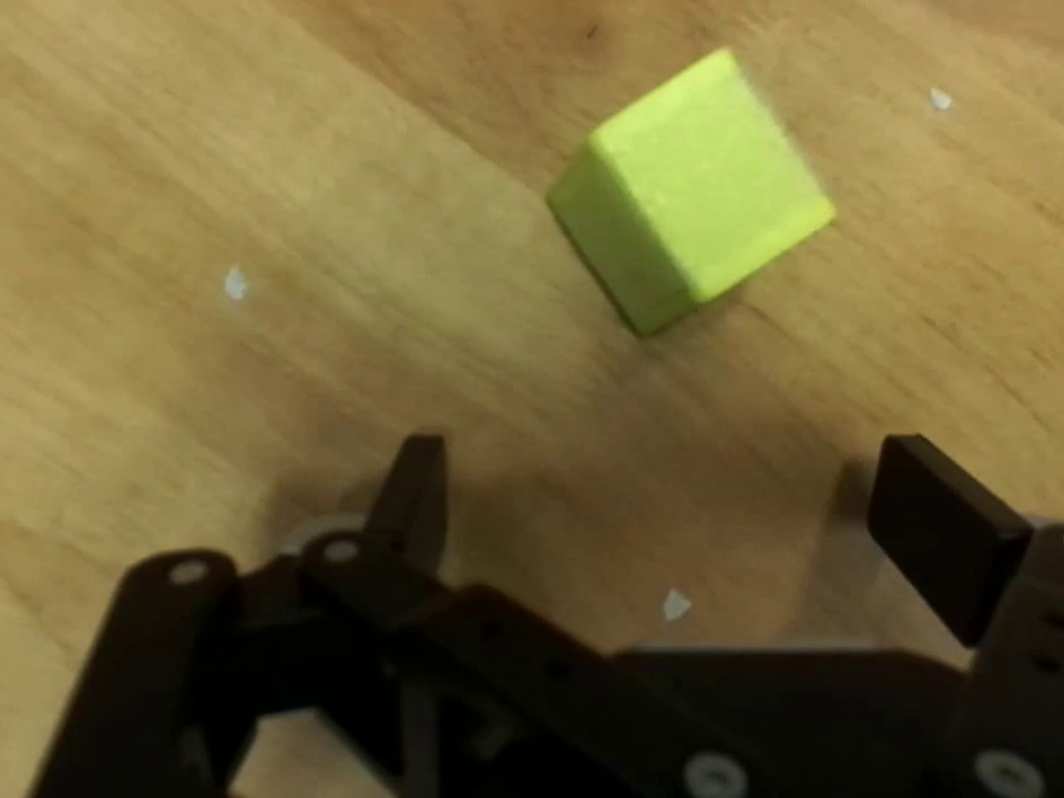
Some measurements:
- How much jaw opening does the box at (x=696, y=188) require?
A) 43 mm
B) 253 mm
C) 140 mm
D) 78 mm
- A
